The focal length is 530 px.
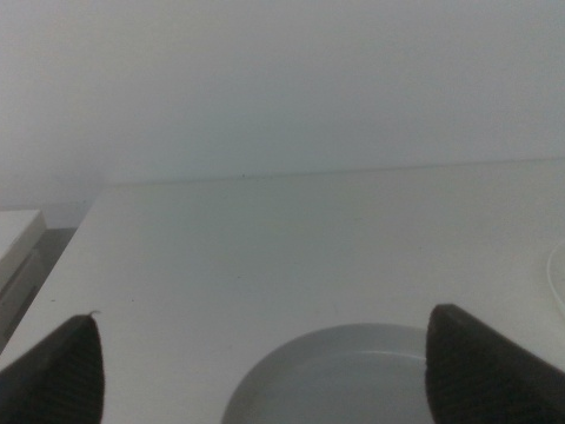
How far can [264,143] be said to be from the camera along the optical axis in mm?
616

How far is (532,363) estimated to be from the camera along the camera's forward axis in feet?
0.30

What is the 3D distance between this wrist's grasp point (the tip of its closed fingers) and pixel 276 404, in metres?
0.23

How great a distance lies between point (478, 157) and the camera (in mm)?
638

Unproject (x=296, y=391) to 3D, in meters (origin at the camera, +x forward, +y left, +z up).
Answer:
(0.338, -0.008, -0.113)

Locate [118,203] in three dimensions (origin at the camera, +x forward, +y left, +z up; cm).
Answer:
(59.9, 18.7, 1.0)

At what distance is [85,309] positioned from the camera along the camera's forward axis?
425 mm

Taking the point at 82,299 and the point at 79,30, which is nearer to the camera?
the point at 82,299

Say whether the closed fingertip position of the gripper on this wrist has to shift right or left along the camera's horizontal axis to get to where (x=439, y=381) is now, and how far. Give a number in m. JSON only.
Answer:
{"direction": "right", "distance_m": 0.037}

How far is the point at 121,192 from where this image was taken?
62.3 centimetres

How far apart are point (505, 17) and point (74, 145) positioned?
1.600 ft

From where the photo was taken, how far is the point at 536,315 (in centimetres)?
39.8

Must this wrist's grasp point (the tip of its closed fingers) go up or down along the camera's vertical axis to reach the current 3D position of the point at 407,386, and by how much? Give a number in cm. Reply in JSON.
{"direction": "down", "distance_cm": 7.8}

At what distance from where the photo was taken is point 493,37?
1.878 feet

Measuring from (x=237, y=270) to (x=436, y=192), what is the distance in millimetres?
244

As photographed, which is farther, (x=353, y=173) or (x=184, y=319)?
(x=353, y=173)

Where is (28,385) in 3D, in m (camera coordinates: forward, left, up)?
(0.084, 0.041, -0.028)

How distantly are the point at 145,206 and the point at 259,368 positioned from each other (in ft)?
0.99

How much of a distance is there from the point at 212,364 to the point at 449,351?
27.8 centimetres

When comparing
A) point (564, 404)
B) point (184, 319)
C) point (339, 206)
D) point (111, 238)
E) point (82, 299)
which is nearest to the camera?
point (564, 404)

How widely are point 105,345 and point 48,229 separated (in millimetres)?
289

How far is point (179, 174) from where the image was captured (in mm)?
632

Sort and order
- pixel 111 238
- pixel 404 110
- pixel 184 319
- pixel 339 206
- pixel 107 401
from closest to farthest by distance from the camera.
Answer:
pixel 107 401
pixel 184 319
pixel 111 238
pixel 339 206
pixel 404 110

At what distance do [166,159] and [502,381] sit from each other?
0.57m

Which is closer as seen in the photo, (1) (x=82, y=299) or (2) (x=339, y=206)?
(1) (x=82, y=299)

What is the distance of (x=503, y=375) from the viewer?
90 millimetres

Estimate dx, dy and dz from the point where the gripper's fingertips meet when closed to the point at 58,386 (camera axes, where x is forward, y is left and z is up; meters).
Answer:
(-0.027, 0.036, 0.000)
